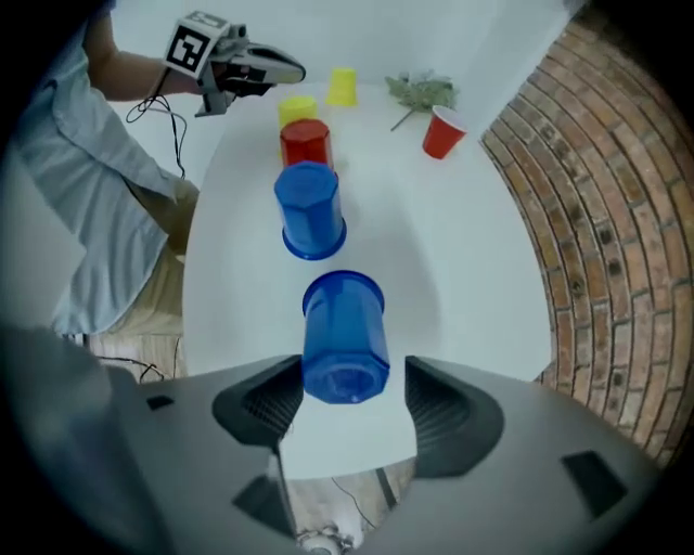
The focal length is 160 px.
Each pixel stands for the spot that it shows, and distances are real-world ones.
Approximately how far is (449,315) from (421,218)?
134mm

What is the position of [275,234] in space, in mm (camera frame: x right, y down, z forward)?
(-91, -51, 180)

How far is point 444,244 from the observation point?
20.4cm

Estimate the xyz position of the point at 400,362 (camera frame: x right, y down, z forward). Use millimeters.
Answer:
(52, 94, 165)

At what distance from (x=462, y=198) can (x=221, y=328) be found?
389 millimetres

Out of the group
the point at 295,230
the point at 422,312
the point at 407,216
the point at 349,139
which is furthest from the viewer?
the point at 349,139

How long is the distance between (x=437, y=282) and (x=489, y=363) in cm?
14.5

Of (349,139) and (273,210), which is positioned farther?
(349,139)

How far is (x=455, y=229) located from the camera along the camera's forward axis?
0.21m

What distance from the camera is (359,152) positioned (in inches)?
8.86

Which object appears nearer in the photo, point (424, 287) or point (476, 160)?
point (424, 287)

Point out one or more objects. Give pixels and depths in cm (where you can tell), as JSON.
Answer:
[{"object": "standing blue cup", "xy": [311, 211], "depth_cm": 11.6}, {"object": "held blue cup", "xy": [345, 326]}]

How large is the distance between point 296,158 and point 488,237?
29.6cm

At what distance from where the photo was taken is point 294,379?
2.97 inches

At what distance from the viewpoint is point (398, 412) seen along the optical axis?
151 millimetres

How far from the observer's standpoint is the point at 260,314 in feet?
0.52

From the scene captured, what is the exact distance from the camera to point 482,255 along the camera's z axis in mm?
210

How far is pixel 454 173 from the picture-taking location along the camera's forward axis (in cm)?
24.3
